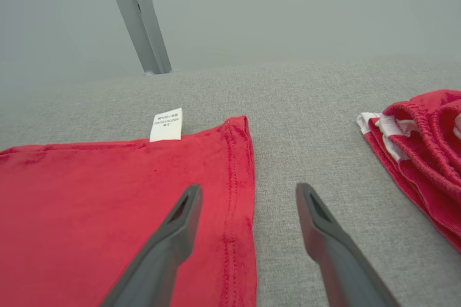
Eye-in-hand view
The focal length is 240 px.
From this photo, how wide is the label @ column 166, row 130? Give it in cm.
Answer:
about 2.5cm
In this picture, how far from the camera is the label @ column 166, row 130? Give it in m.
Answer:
about 0.199m
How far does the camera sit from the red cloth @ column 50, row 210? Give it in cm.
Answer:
about 16.8cm
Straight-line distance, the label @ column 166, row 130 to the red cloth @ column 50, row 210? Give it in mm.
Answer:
about 103mm
